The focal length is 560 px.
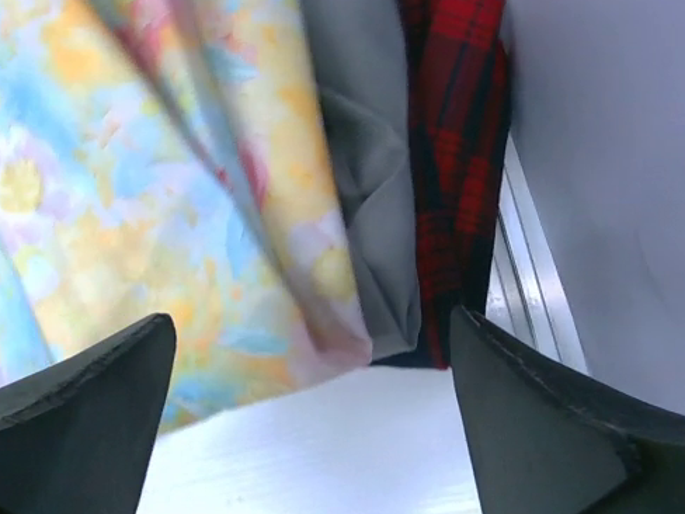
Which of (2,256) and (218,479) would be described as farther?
(218,479)

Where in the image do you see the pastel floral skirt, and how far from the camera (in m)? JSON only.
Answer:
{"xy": [90, 180], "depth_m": 0.201}

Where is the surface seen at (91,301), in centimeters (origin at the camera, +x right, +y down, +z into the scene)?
(-9.4, 1.7, 20.6)

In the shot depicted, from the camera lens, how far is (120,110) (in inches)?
7.45

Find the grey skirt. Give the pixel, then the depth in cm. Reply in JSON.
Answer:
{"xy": [361, 93], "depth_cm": 23.8}

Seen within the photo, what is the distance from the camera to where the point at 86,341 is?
0.203 m

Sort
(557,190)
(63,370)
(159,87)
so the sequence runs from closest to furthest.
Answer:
(63,370)
(159,87)
(557,190)

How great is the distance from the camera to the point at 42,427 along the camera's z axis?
81 mm

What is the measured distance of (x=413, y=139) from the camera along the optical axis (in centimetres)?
24.3

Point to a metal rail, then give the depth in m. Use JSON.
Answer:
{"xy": [531, 291], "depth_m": 0.297}

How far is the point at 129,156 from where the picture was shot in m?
0.193

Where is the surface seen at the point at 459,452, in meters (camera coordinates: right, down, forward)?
(0.060, 0.101, 0.286)

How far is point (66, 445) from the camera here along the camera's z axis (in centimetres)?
8.8

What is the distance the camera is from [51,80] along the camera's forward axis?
0.632 ft

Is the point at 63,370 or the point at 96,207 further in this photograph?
the point at 96,207

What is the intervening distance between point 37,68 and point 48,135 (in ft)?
0.079

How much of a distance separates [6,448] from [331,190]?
0.148 meters

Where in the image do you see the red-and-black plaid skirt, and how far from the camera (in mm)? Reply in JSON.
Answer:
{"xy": [456, 121], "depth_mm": 263}

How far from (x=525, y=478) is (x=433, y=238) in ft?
0.518

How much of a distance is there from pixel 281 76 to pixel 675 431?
0.562 ft

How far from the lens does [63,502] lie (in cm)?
8.7
